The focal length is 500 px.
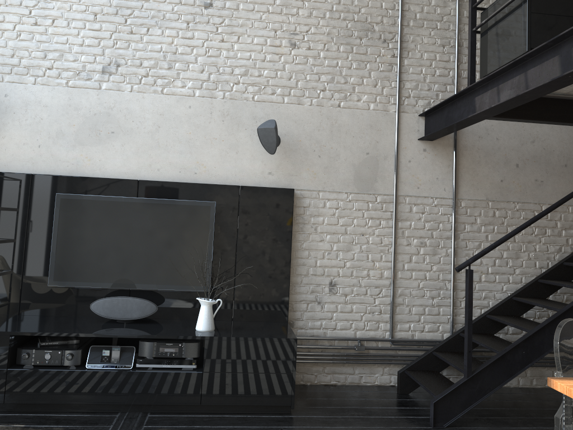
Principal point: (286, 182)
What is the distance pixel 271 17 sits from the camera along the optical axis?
15.1 ft

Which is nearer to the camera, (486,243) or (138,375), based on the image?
(138,375)

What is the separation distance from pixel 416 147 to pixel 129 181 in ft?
8.63

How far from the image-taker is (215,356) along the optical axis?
363cm

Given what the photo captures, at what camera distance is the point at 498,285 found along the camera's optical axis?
466 cm

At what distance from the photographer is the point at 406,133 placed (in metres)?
4.67

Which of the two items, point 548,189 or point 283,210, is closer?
point 283,210

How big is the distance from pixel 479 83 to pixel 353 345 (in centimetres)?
248

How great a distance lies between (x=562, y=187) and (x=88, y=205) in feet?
14.4

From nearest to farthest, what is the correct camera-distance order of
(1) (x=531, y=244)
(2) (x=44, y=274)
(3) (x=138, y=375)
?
(3) (x=138, y=375) < (2) (x=44, y=274) < (1) (x=531, y=244)

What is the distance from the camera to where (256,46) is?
15.0 ft

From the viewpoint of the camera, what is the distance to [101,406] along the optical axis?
139 inches

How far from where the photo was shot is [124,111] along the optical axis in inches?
173

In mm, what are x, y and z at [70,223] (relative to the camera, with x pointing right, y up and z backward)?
(-1791, -335, -4110)

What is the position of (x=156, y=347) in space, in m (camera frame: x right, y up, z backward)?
(-0.95, -1.21, -3.64)

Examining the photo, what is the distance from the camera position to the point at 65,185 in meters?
4.20

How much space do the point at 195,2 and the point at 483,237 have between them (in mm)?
3468

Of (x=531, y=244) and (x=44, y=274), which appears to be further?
(x=531, y=244)

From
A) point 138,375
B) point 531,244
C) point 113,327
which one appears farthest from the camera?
point 531,244

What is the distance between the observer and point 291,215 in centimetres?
439

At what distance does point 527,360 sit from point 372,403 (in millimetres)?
1227

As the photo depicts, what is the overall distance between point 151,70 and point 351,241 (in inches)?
93.5

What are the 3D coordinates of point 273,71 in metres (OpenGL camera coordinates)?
(-0.12, 1.02, -4.58)
